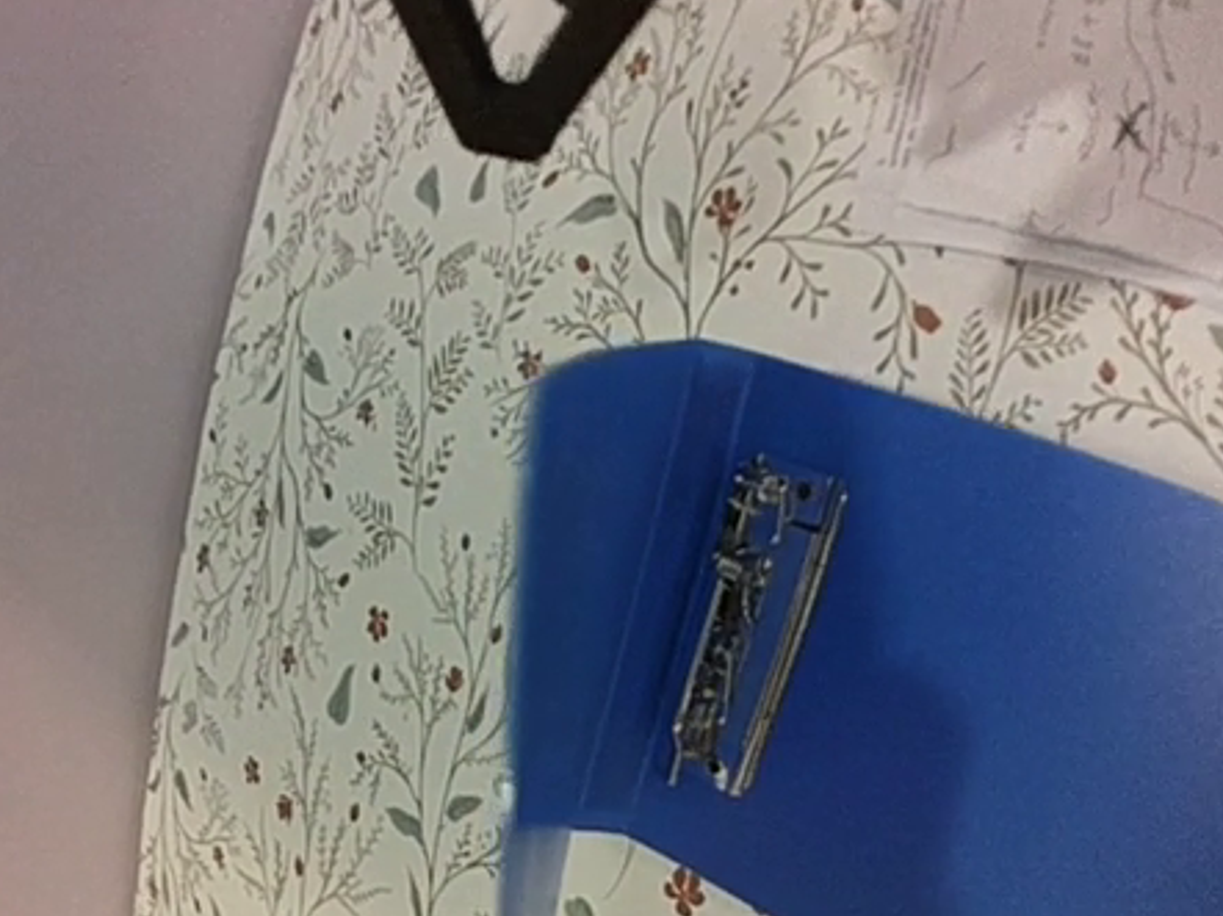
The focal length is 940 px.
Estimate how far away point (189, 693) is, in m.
0.58
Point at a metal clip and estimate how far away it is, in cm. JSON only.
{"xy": [784, 516], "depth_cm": 27.5}
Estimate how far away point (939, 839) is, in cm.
23.6
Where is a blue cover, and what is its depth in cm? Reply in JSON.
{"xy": [1080, 790], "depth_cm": 20.9}
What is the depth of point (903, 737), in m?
0.25
